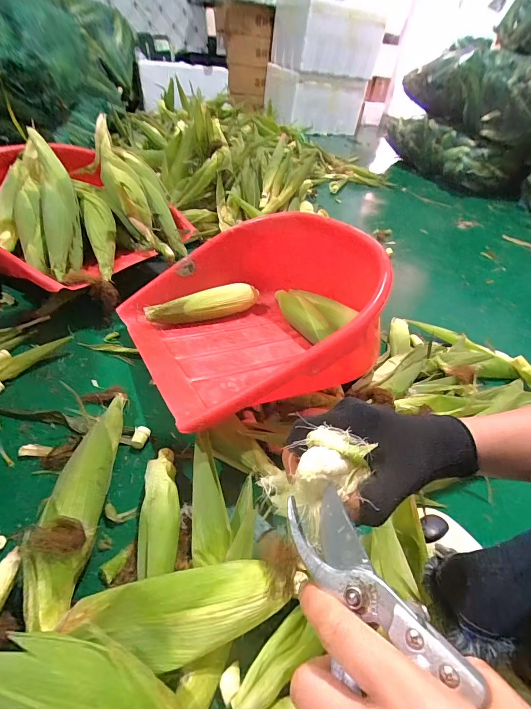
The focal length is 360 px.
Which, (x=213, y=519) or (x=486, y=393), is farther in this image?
(x=486, y=393)

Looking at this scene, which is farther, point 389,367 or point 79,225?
point 79,225

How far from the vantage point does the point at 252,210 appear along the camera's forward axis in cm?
116.7

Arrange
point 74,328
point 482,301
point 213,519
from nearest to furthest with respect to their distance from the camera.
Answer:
1. point 213,519
2. point 74,328
3. point 482,301

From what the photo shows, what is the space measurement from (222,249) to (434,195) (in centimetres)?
151.4

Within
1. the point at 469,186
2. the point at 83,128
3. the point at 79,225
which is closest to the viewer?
the point at 79,225

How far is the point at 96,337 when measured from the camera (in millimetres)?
749

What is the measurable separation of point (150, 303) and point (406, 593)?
0.668 metres

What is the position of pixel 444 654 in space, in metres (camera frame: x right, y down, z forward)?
(0.081, 0.135, 0.160)

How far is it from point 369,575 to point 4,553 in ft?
1.543

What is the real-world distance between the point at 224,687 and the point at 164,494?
20.8cm

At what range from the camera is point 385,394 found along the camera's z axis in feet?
1.934

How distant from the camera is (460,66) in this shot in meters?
1.749

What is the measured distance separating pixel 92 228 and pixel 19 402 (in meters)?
0.423

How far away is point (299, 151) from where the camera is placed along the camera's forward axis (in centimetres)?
176.6

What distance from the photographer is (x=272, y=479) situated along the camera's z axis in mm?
281

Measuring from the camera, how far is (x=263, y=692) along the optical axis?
1.148 ft

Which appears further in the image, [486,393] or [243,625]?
[486,393]

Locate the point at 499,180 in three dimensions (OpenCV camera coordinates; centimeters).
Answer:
(124.1, -92.1, 188.6)

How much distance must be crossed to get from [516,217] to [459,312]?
1015 mm

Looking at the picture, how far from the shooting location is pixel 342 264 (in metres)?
0.798

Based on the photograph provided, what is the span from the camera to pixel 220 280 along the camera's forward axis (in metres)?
0.849

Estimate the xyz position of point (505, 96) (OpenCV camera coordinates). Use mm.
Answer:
(1062, -1139, 1572)
